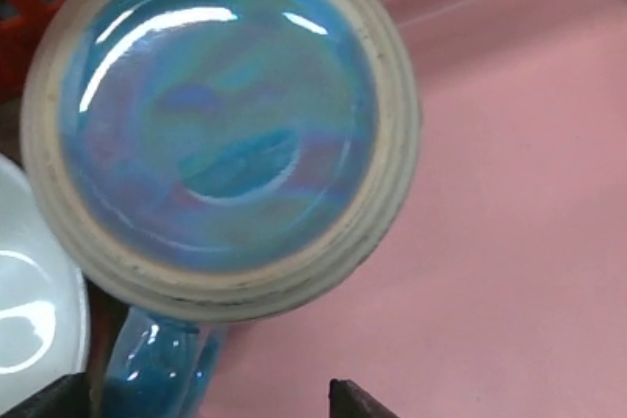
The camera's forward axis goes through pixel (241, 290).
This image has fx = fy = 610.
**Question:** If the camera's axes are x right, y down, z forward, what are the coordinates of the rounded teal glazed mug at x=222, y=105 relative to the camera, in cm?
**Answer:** [-0.4, -3.7, 12.2]

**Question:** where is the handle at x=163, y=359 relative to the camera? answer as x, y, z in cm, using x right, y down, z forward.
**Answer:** [-1.8, 1.6, 13.7]

